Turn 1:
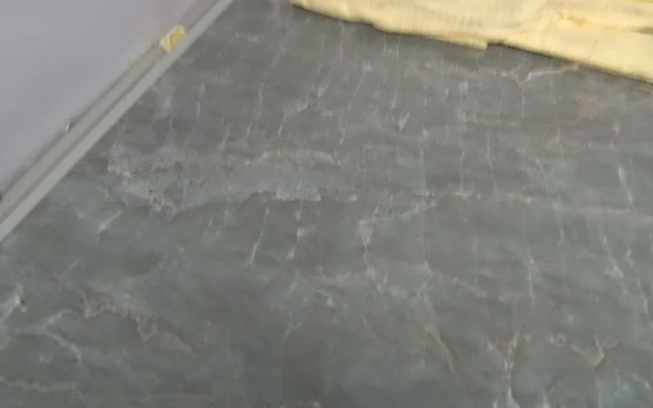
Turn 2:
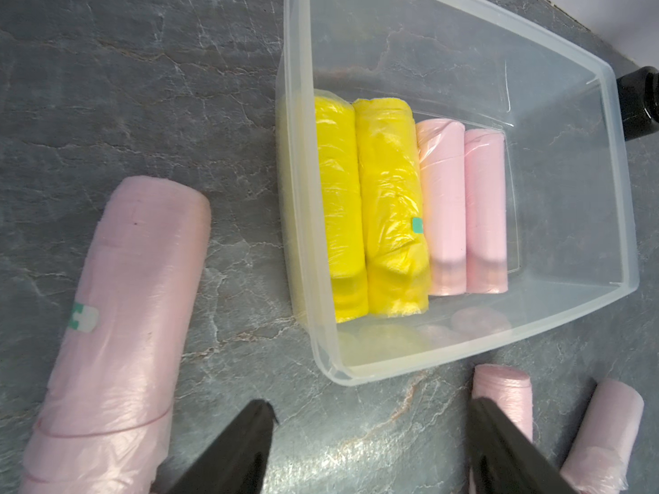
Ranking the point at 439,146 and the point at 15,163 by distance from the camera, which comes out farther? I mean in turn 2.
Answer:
the point at 439,146
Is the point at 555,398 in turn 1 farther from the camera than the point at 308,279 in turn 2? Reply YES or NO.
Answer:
YES
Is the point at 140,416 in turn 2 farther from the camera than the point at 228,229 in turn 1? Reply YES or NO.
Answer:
NO
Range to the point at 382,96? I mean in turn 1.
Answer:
30.3 centimetres
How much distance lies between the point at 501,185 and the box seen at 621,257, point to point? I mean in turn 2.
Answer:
13.6 centimetres
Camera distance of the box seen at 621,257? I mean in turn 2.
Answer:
24.8 centimetres
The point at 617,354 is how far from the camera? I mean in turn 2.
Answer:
39.2 centimetres
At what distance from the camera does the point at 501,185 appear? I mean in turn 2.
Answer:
24.1 centimetres
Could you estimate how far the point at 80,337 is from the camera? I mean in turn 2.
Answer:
14.2 centimetres
